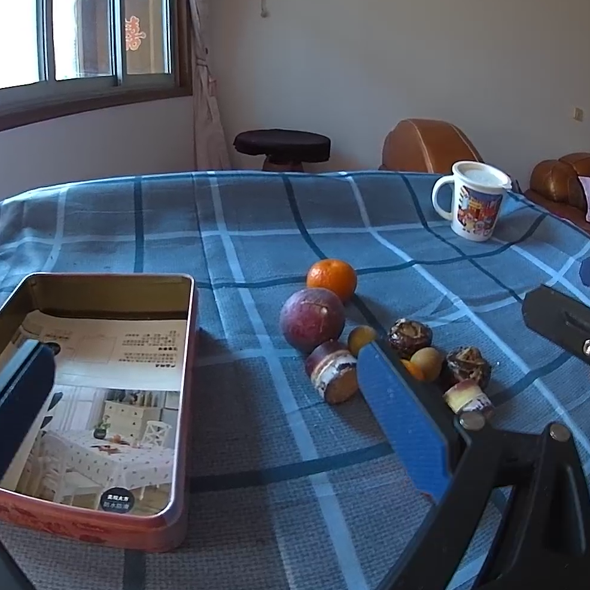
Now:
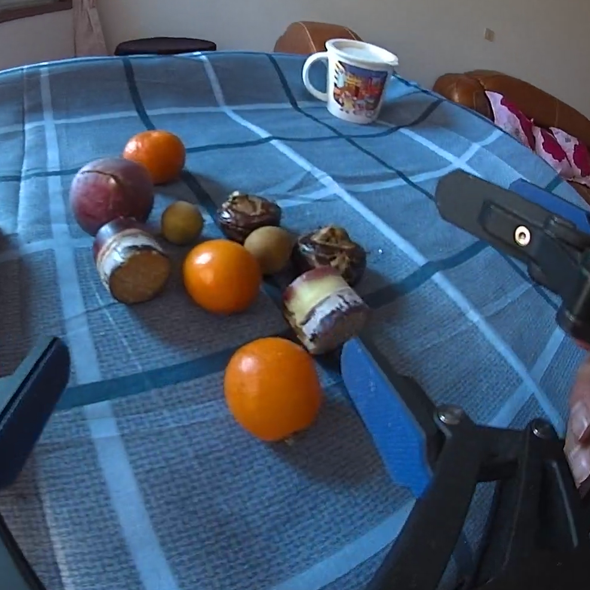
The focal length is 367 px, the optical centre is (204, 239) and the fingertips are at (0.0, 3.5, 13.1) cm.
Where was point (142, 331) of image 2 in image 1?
[343, 424]
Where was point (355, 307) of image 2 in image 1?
[487, 407]
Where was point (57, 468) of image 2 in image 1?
[290, 519]
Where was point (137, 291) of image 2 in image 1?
[341, 395]
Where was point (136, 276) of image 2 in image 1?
[344, 384]
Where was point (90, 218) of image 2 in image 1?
[302, 337]
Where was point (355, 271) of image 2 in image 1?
[484, 381]
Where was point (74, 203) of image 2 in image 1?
[286, 323]
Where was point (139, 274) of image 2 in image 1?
[347, 383]
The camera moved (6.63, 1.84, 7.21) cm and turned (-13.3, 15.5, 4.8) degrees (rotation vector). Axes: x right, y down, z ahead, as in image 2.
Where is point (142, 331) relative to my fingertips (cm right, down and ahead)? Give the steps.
Same point in image 1: (343, 424)
Lens distortion: too large to triangulate
Depth by eye ~ 16.9 cm
Right of the camera ~ -2.9 cm
Down from the camera ~ 4.4 cm
From the fingertips = (right, down, depth) - fingertips = (-2.9, 4.4, 16.9) - (0.0, 3.5, 13.1) = (-2.9, 0.9, 3.8) cm
Between the fingers? no
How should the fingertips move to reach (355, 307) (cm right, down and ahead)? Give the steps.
Same point in image 1: (487, 407)
Lens distortion: too large to triangulate
Depth by eye ~ 14.8 cm
Right of the camera ~ 6.6 cm
Down from the camera ~ 3.0 cm
From the fingertips = (right, down, depth) - fingertips = (6.6, 3.0, 14.8) - (0.0, 3.5, 13.1) = (6.6, -0.5, 1.7) cm
Between the fingers? no
